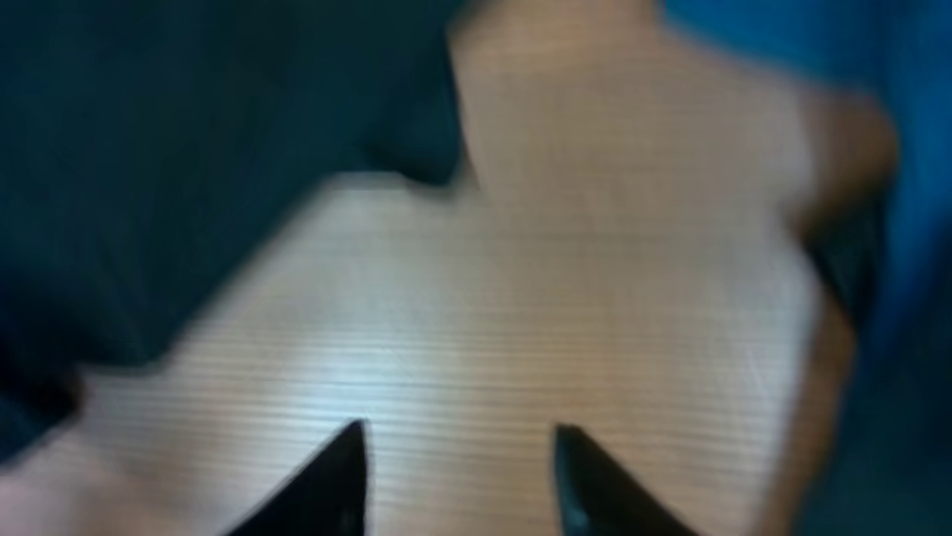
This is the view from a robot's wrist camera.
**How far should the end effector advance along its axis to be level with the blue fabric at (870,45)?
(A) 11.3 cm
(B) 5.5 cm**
A

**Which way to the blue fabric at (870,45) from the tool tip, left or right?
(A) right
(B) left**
A

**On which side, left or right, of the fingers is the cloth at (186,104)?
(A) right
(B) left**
B

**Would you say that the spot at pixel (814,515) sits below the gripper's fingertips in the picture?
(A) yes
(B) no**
A

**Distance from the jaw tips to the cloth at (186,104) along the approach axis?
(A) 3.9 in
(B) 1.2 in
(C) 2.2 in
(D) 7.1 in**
D

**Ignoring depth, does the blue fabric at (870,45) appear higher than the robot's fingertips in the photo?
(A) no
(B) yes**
B

